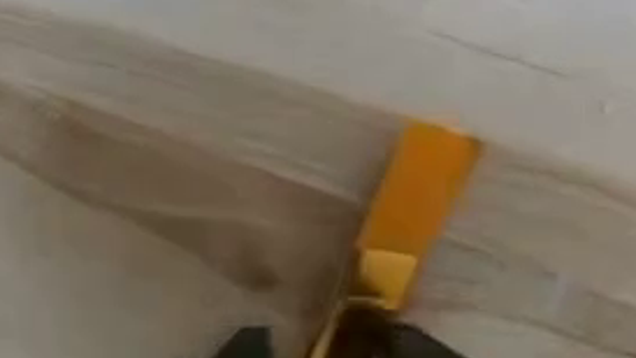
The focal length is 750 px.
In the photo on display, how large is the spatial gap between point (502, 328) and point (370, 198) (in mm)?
27

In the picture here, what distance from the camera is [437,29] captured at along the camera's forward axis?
9.3 cm

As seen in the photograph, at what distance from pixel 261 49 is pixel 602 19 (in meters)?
0.040

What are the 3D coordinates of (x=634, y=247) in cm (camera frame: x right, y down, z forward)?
(4.2, 0.9, 10.2)

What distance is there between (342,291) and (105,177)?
3.5 centimetres

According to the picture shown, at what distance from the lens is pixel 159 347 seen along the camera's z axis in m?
0.104

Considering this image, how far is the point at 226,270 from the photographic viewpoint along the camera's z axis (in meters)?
0.100

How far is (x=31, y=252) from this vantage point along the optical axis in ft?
0.323

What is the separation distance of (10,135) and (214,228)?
0.093ft

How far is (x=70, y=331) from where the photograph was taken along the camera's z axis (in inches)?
4.04

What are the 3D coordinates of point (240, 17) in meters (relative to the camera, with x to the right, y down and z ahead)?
(-0.009, -0.019, 0.091)

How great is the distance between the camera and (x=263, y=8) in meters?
0.091

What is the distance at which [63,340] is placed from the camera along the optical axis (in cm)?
10.3

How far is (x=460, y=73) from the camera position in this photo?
3.72 inches

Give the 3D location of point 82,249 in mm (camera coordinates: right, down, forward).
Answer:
(-31, 9, 99)

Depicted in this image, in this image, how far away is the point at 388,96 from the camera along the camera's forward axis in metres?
0.095

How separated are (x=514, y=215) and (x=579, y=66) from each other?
0.065 feet

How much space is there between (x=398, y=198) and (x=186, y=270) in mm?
30
